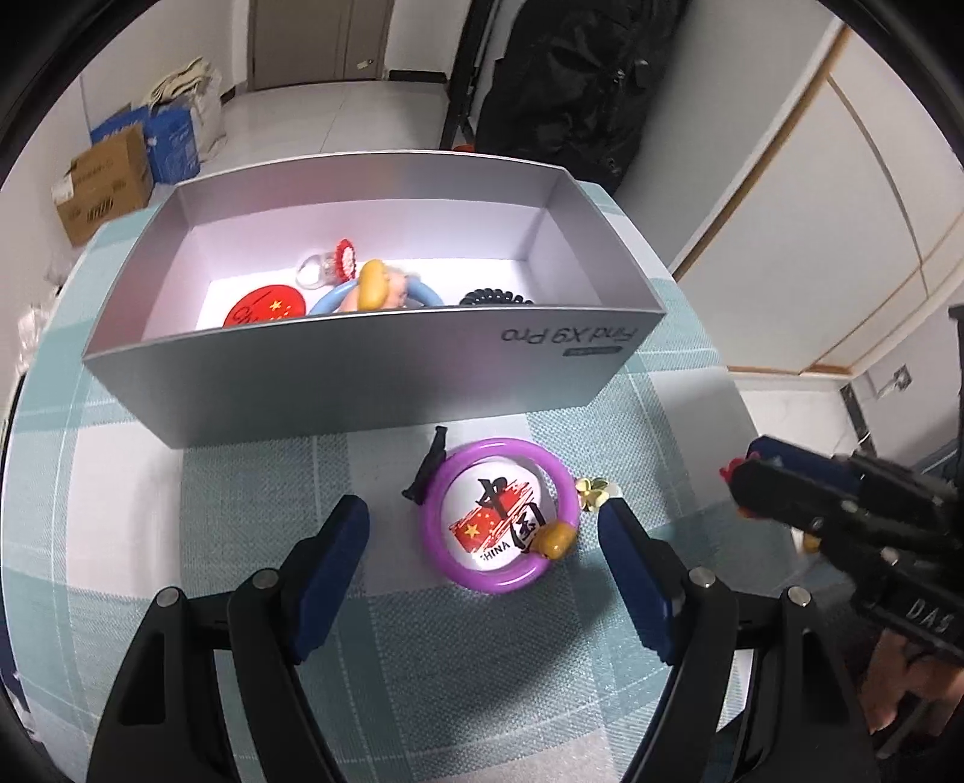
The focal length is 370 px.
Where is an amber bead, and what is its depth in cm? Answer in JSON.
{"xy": [555, 539], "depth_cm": 10.7}
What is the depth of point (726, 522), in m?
0.146
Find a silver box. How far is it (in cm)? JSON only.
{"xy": [362, 374], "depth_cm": 10.1}
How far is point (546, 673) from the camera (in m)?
0.104
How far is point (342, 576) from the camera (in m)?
0.087
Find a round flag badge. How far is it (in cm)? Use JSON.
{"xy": [500, 518], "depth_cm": 12.2}
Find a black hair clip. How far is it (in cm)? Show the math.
Location: (428, 467)
Edges: (411, 500), (447, 430)
Apparent span = sqrt((447 - 411)^2 + (500 - 430)^2) = 79 px
Actual span ≈ 2.6 cm
Depth = focal length * actual span / apparent span = 370 * 2.6 / 79 = 12.2 cm
